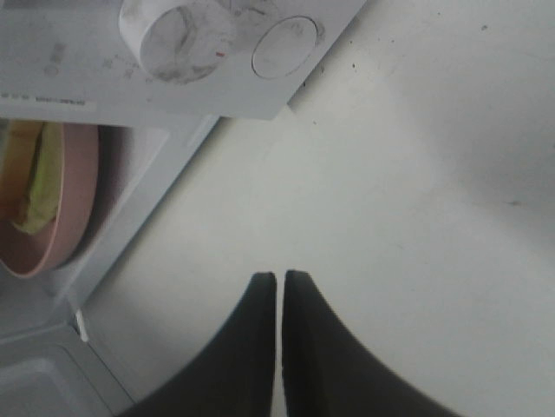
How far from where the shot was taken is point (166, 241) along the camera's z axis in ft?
1.176

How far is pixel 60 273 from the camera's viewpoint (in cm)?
40.6

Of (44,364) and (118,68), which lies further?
(44,364)

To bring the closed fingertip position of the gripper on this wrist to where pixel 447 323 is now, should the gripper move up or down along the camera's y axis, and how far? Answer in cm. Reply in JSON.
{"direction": "down", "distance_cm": 3.1}

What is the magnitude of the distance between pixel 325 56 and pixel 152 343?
284 mm

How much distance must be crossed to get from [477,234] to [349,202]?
0.068 m

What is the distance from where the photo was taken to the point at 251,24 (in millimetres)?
181

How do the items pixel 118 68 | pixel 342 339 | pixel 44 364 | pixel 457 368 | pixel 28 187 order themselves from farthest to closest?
pixel 44 364 → pixel 28 187 → pixel 457 368 → pixel 118 68 → pixel 342 339

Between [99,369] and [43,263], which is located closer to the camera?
[43,263]

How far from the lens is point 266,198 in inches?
11.10

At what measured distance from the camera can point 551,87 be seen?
174 mm

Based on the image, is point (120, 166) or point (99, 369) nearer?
point (120, 166)

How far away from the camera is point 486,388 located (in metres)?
0.195

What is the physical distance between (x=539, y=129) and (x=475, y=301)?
3.11 inches

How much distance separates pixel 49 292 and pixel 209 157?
0.238 m

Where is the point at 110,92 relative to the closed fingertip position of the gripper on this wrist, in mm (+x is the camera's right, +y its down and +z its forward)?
(-66, -70, 52)

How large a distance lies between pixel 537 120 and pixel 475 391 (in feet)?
0.401

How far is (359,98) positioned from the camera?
232 mm

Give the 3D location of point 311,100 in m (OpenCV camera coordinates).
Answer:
(0.020, -0.053, 0.253)

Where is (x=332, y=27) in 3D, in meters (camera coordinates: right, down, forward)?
(0.027, -0.079, 0.210)

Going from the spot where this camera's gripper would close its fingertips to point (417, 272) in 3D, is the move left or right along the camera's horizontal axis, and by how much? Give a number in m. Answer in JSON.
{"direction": "right", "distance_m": 0.069}

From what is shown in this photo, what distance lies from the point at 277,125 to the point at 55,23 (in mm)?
152

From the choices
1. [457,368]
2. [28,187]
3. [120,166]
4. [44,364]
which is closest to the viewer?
[457,368]

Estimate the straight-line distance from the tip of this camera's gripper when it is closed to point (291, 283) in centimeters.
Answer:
1.5

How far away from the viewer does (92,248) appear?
0.364m

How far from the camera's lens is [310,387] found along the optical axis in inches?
2.66

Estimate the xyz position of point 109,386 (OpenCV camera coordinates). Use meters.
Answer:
(-0.159, 0.184, 0.415)
